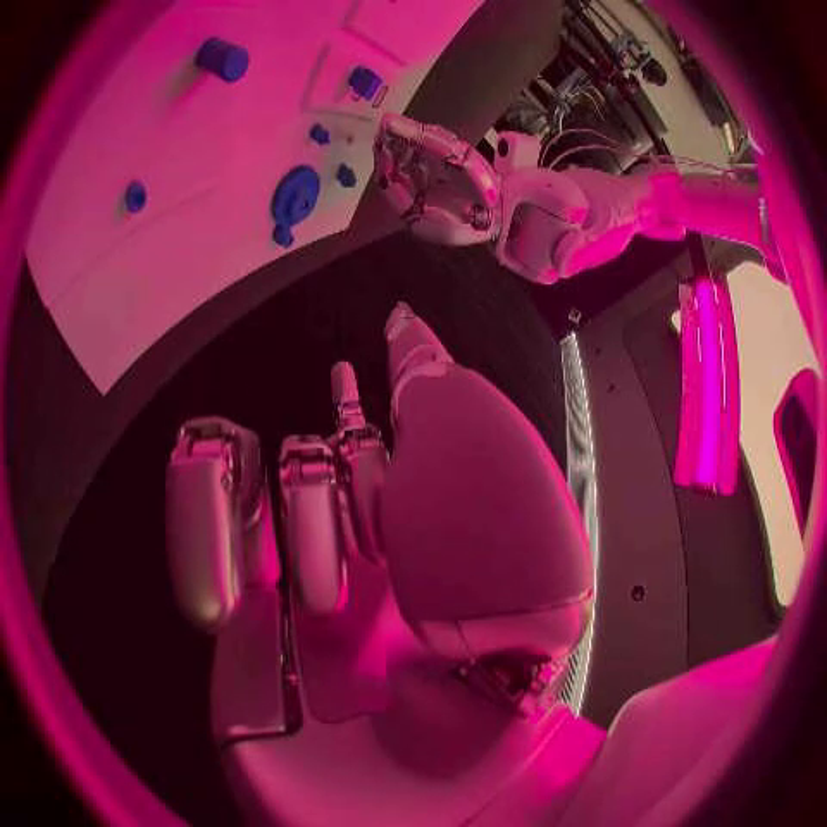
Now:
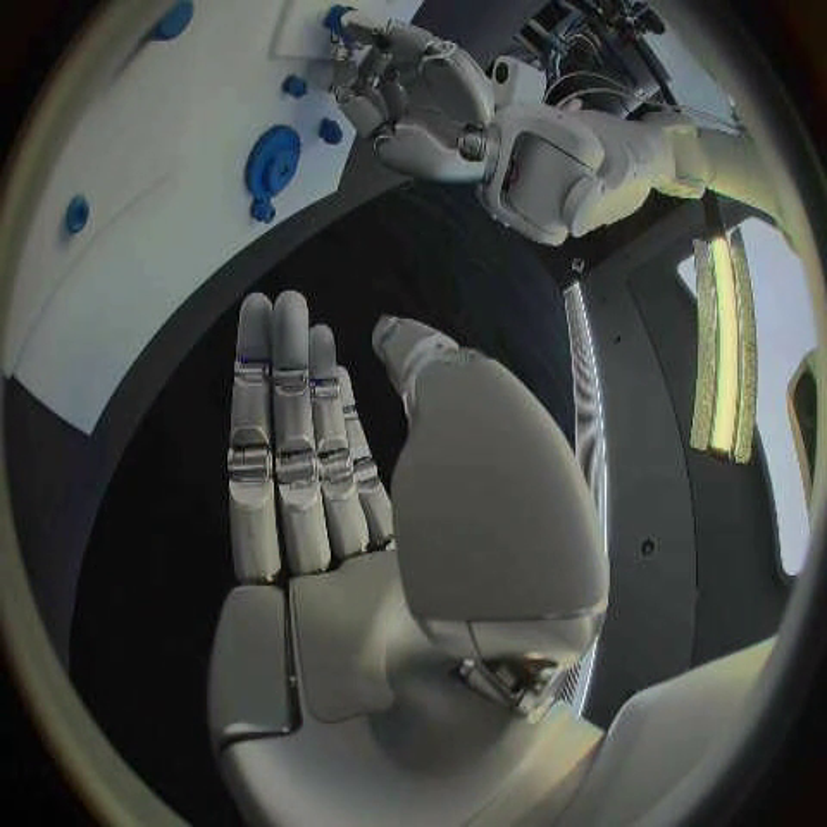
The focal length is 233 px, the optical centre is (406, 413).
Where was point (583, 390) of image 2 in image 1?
[575, 437]
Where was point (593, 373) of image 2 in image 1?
[586, 418]
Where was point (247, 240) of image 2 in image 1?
[266, 259]
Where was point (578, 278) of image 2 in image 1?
[574, 329]
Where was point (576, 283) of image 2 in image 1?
[572, 334]
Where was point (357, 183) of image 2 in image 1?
[367, 223]
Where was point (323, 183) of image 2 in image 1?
[336, 220]
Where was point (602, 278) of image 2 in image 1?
[597, 330]
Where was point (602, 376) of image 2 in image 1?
[595, 424]
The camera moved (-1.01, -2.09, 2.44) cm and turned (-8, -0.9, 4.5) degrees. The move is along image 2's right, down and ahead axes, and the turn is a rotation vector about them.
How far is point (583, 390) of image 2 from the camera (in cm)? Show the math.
Match in image 1: (575, 437)
Lens distortion: too large to triangulate
Depth ≈ 144.9 cm
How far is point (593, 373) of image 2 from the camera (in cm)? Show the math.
Match in image 1: (586, 418)
Lens distortion: too large to triangulate
Depth ≈ 143.3 cm
